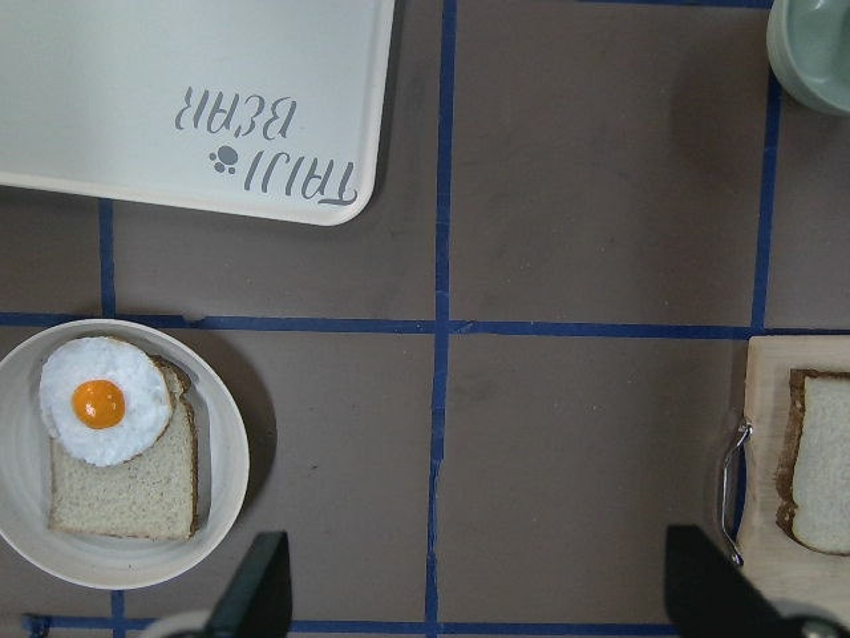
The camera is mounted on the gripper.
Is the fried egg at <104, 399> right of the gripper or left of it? Left, as far as I can tell.
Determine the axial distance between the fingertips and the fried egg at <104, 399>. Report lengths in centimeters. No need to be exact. Something like 27 cm.
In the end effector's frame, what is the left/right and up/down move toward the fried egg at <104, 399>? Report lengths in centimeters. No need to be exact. Move 24 cm left and 3 cm down.
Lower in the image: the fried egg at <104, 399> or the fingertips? The fingertips are lower in the image.
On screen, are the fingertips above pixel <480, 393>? No.
